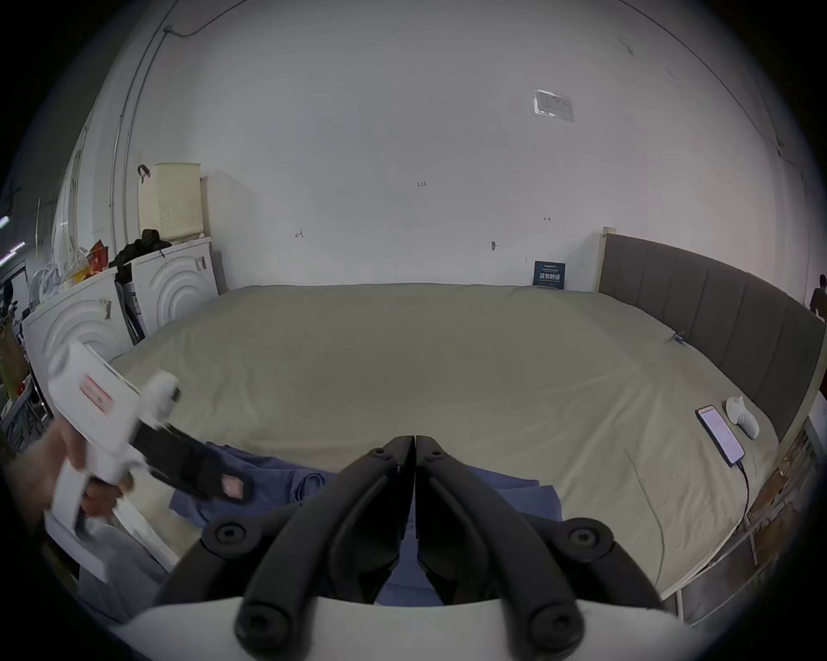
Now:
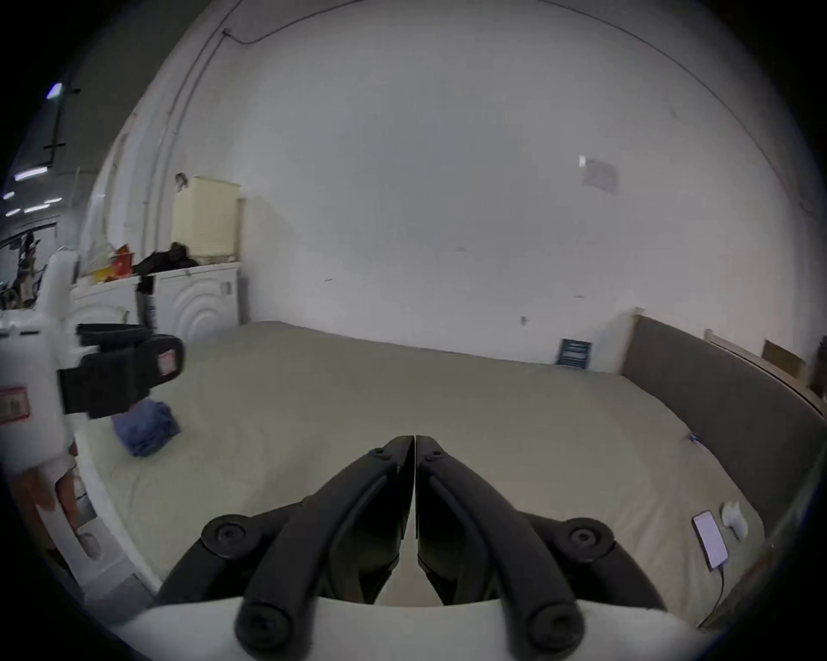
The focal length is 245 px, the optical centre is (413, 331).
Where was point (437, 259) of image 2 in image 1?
[401, 196]
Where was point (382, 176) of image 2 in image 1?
[339, 128]
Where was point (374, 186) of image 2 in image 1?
[332, 138]
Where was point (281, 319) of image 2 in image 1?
[257, 283]
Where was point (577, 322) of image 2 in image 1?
[548, 244]
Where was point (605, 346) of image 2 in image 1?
[579, 266]
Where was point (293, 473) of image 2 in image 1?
[281, 391]
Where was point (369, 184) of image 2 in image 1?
[327, 137]
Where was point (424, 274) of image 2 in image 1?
[390, 212]
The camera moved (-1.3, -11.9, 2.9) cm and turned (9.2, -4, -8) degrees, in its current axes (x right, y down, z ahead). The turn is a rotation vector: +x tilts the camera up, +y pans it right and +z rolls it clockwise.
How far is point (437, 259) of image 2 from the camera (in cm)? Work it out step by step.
In image 1: (401, 196)
Lens distortion: too large to triangulate
Depth ≈ 106.4 cm
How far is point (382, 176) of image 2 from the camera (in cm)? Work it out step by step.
In image 1: (339, 128)
Lens distortion: too large to triangulate
Depth ≈ 100.6 cm
